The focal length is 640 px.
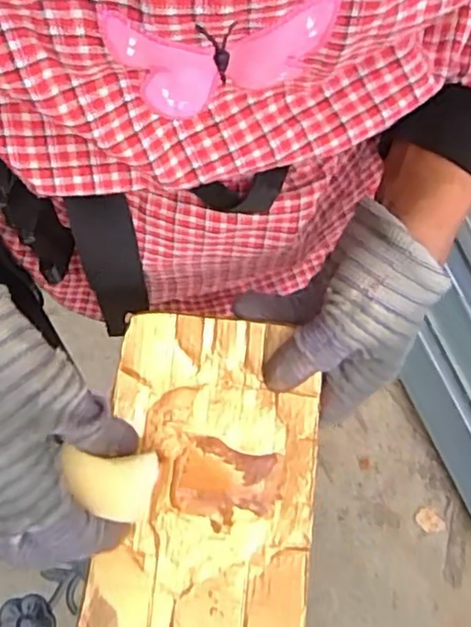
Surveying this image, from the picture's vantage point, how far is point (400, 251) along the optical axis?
294mm

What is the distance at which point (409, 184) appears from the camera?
309mm

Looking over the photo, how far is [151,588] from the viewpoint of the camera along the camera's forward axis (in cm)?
32.3

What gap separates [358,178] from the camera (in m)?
0.366

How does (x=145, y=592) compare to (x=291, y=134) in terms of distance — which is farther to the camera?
(x=145, y=592)

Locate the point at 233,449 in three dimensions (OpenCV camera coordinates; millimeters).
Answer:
(-1, 72, 340)

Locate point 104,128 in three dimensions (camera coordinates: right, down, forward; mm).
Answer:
(-47, -66, 229)

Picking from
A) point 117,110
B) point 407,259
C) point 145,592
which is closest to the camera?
point 117,110

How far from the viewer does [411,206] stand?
12.05 inches

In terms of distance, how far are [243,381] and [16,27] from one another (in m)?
0.208

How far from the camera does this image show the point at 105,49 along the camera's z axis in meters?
0.199

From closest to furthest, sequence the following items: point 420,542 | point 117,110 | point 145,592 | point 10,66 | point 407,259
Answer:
1. point 10,66
2. point 117,110
3. point 407,259
4. point 145,592
5. point 420,542

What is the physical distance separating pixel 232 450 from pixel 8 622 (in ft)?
0.658

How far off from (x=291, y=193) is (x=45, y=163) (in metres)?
0.128

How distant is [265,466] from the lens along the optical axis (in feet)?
1.107

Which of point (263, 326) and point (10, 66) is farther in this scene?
point (263, 326)

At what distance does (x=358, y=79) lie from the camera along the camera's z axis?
0.848 ft

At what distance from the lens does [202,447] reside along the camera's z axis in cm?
34.1

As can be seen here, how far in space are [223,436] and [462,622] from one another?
3.134 ft

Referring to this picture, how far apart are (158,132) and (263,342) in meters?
0.139

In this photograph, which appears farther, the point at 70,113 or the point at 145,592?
the point at 145,592

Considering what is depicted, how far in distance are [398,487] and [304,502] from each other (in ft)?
2.816

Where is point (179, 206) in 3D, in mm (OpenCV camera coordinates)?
(-28, -54, 324)
